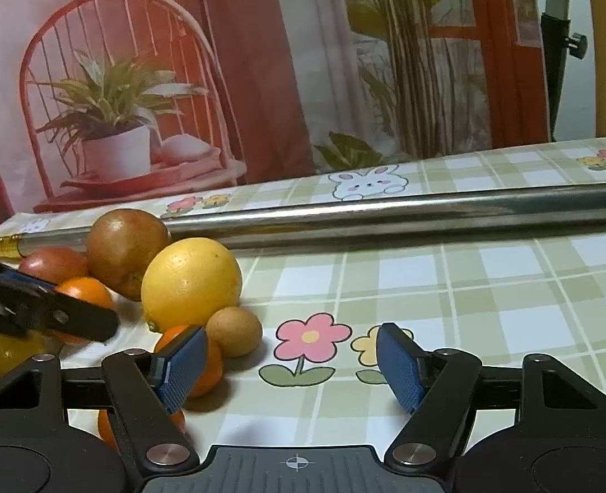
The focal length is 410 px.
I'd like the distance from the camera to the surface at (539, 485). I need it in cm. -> 4.5 cm.
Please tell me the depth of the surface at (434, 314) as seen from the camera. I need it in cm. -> 21.2 cm.
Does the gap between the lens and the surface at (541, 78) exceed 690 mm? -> No.
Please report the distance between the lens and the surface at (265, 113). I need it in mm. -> 619 mm.
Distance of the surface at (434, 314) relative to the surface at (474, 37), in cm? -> 48.6 cm.
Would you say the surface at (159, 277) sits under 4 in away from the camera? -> No.
